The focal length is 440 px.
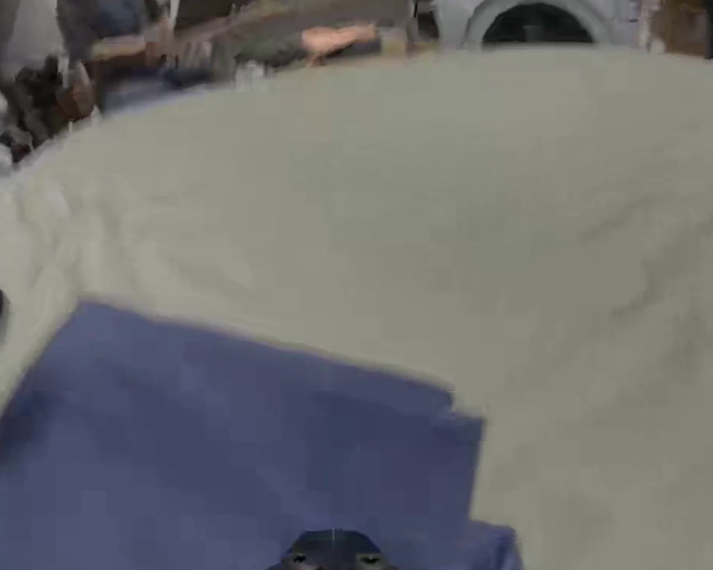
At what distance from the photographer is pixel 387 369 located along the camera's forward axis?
0.646 ft

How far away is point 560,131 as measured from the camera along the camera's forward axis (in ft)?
1.286

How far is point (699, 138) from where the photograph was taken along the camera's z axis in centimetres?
36.6

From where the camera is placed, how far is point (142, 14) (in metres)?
1.504

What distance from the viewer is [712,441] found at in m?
0.137

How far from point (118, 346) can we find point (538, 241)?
26.1 cm

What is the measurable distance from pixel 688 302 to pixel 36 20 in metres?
5.888

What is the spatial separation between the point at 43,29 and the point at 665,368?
229.88 inches

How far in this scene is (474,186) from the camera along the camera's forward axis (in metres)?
0.318

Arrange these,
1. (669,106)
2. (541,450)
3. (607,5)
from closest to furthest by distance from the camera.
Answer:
1. (541,450)
2. (669,106)
3. (607,5)

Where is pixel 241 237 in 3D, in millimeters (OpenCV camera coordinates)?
(-81, -35, 310)

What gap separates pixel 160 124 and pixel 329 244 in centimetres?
58.9

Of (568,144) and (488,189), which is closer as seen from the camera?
(488,189)

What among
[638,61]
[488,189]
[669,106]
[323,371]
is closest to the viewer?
[323,371]

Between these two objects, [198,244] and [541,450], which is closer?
[541,450]

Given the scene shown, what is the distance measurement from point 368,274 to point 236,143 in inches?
12.96

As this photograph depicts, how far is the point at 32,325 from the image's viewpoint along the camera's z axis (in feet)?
0.917

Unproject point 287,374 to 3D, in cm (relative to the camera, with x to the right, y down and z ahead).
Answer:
(-3.2, 4.2, 20.3)

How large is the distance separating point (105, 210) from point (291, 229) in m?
0.244

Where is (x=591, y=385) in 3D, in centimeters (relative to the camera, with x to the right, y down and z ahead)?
(10.2, 4.0, 17.1)

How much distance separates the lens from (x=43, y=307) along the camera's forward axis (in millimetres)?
294

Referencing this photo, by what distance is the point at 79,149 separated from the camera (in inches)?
28.77
